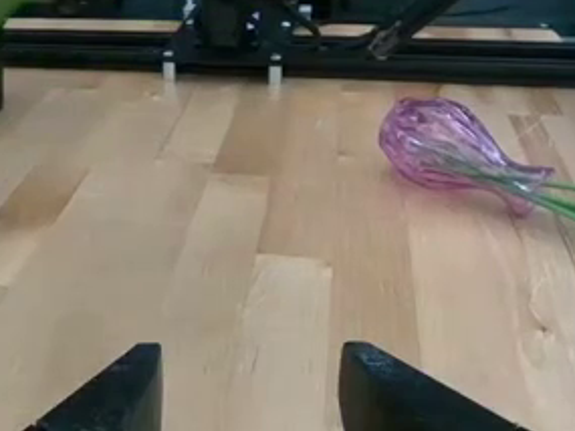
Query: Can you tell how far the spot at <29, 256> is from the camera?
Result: 39.8 cm
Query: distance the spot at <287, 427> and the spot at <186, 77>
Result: 45.5 cm
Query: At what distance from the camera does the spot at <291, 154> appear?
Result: 53.4 cm
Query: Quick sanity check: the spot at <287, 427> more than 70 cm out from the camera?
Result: no
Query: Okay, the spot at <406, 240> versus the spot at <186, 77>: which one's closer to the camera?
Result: the spot at <406, 240>
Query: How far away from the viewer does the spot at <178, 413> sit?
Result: 30.0 cm
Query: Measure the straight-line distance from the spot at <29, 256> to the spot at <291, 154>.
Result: 22.7 cm
